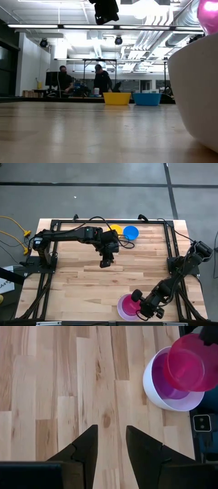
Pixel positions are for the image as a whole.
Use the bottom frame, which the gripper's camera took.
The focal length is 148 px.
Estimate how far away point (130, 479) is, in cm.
34.1
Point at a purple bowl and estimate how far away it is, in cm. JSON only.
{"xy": [160, 378], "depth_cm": 38.7}
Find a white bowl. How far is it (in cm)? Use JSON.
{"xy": [152, 389], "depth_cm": 33.1}
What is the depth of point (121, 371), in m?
0.37
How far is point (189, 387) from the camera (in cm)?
31.2
